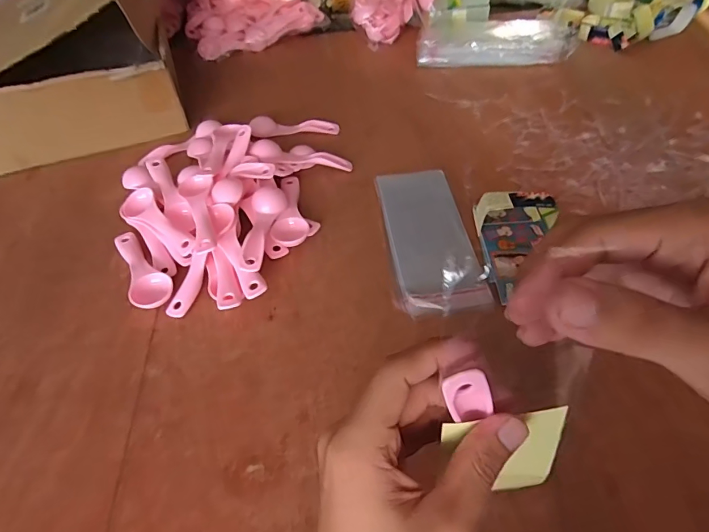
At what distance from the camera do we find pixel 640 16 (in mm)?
692

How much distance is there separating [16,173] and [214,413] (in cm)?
45.9

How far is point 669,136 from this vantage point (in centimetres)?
52.5

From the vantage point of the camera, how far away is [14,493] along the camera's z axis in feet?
1.047

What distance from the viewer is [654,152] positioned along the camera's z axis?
506 millimetres

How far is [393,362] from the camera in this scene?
199 millimetres

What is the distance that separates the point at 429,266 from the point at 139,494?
0.284 meters

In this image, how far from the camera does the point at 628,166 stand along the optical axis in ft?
1.616

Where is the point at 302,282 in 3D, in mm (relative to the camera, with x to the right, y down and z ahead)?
(-48, 15, 411)

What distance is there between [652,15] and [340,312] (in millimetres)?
707

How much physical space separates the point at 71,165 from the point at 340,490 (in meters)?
0.573

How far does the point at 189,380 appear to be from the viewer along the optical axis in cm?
35.4

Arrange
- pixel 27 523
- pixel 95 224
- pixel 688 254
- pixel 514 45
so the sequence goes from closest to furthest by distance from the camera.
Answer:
pixel 688 254, pixel 27 523, pixel 95 224, pixel 514 45

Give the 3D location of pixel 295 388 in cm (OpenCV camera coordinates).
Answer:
(-4.5, 9.4, 34.0)

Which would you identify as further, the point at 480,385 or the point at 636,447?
the point at 636,447

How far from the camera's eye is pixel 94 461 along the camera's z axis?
32.2 cm

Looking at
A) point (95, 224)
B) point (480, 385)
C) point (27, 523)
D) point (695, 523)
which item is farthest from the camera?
point (95, 224)

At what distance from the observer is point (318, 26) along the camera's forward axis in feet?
2.500

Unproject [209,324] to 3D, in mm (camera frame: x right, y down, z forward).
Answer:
(-127, 51, 387)

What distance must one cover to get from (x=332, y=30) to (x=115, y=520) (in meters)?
0.784

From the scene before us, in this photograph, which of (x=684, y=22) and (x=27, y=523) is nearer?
(x=27, y=523)

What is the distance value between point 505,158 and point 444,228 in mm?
145

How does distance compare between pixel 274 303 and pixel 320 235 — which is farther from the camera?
pixel 320 235
